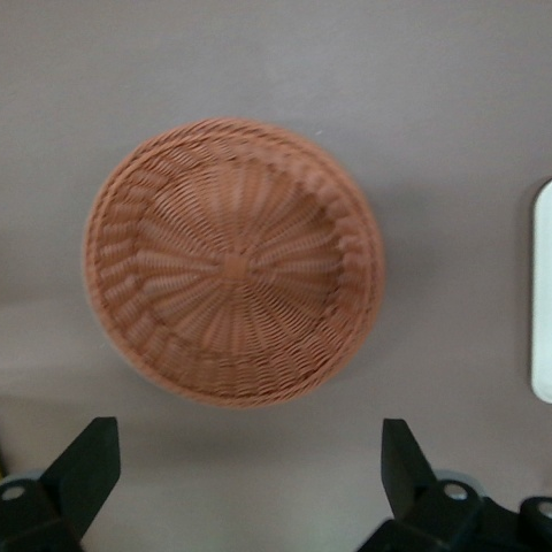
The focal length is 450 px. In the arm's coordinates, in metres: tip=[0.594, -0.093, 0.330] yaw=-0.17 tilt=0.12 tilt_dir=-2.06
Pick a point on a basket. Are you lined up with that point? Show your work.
Basket: at (232, 263)
Going straight down, the gripper lands at: (285, 248)
Error right in the picture: about -0.055 m
Error up in the picture: about -0.017 m
Picture right, in the arm's axes = (cos(yaw), sin(yaw)) = (cos(-0.17), sin(-0.17)) = (0.986, -0.169)
Picture up, in the arm's axes = (-sin(yaw), cos(yaw)) = (0.169, 0.986)
Move = error right * picture right + error up * picture up = -0.055 * (0.986, -0.169) + (-0.017) * (0.169, 0.986) = (-0.057, -0.007) m
New position = tip + move = (0.594, -0.093) + (-0.057, -0.007) = (0.537, -0.100) m
Distance to move = sqrt((-0.057)^2 + (-0.007)^2) = 0.057 m
Lined up (within 0.02 m)? 0.057 >= 0.02, so no
